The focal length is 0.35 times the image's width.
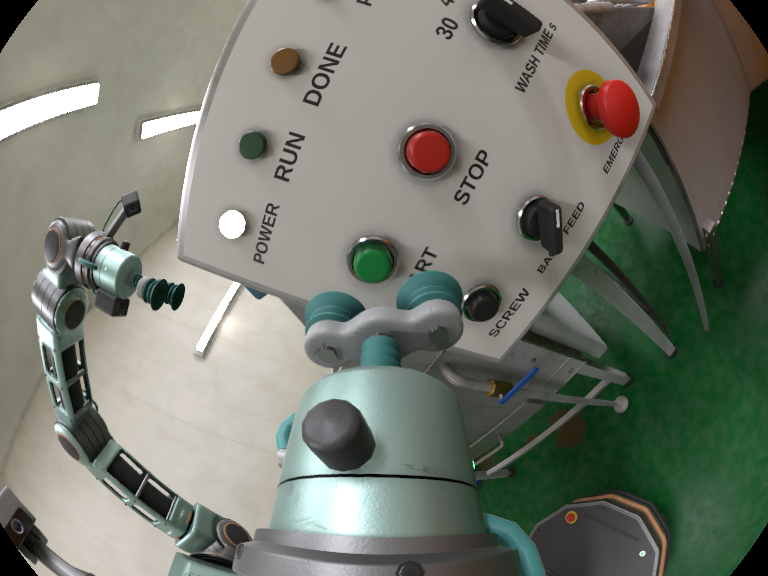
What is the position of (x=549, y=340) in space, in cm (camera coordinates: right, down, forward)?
(38.5, 12.2, 54.2)

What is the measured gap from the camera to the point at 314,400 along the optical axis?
62 mm

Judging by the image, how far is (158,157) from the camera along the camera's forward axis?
2.232 meters

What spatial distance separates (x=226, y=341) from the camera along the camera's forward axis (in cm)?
252.2

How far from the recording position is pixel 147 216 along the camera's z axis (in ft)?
8.195

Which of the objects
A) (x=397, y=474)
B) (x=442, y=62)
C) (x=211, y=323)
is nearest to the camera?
(x=397, y=474)

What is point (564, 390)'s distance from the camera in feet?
3.296

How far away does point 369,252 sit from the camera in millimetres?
169

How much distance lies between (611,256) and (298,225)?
1386 mm

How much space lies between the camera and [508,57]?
11.4 centimetres

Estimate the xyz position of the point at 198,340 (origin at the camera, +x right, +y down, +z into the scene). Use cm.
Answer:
(-194.3, 55.0, 234.8)

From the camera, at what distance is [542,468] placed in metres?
0.913

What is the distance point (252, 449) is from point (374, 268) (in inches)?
97.52

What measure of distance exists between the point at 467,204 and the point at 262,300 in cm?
340.2

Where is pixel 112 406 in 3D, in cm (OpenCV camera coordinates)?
(-239.8, 104.7, 136.0)

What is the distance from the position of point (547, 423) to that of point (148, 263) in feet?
14.052

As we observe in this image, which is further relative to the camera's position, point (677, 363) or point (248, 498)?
point (248, 498)

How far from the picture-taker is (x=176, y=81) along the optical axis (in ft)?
5.849

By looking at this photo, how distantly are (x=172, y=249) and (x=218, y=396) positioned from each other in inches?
90.36

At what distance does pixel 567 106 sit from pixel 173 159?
4.146 metres

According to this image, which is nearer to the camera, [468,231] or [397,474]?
[397,474]

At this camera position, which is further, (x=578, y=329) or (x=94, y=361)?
(x=94, y=361)

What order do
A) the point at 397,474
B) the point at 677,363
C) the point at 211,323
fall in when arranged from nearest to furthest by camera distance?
the point at 397,474, the point at 677,363, the point at 211,323
